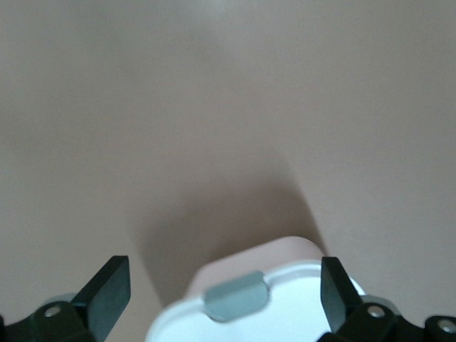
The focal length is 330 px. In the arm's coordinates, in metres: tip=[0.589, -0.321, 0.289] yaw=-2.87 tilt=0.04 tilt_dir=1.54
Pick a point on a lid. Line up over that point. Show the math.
Lid: at (258, 311)
Where the gripper would land: (240, 170)
Error right in the image ≈ 0.020 m
Error up in the image ≈ -0.112 m
Image right, in the arm's axes = (cos(yaw), sin(yaw)) = (cos(-2.87), sin(-2.87)) = (-0.963, -0.268)
Image up, in the arm's axes = (-sin(yaw), cos(yaw)) = (0.268, -0.963)
Move = error right * image right + error up * image up = 0.020 * (-0.963, -0.268) + (-0.112) * (0.268, -0.963) = (-0.049, 0.102) m
New position = tip + move = (0.589, -0.321) + (-0.049, 0.102) = (0.540, -0.219) m
Distance to move = sqrt((-0.049)^2 + 0.102^2) = 0.113 m
Lined up before moving (within 0.02 m)? 0.113 >= 0.02, so no
